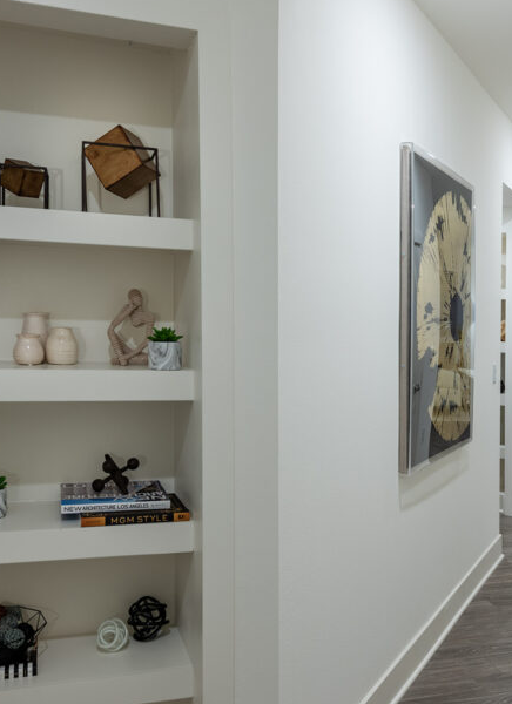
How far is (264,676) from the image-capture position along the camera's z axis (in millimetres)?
2217

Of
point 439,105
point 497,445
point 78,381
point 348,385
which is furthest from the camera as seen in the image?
point 497,445

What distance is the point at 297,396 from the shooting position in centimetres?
234

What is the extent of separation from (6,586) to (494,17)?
2.76 m

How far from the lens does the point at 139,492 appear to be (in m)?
2.30

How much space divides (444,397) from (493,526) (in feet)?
5.56

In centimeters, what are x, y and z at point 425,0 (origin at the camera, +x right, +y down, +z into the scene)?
(65, -135, 328)

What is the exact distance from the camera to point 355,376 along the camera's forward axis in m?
2.75

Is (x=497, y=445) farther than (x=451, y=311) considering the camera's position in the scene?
Yes

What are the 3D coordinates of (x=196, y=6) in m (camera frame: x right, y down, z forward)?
(-0.14, -0.83, 2.09)

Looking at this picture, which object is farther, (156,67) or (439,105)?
(439,105)

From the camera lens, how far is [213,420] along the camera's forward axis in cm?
212

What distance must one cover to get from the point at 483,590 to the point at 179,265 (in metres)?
2.93

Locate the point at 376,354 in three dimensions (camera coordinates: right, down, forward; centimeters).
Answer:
(41, 1, 294)

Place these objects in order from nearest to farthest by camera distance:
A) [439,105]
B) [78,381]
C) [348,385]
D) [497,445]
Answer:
[78,381] < [348,385] < [439,105] < [497,445]

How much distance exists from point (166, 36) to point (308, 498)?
4.13 feet

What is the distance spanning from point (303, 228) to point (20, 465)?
3.21 ft

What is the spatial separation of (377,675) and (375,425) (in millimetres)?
867

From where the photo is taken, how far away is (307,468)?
2.40m

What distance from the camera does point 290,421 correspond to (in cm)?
230

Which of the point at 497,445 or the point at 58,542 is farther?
the point at 497,445

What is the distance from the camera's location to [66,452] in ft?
7.82

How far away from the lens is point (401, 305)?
311cm
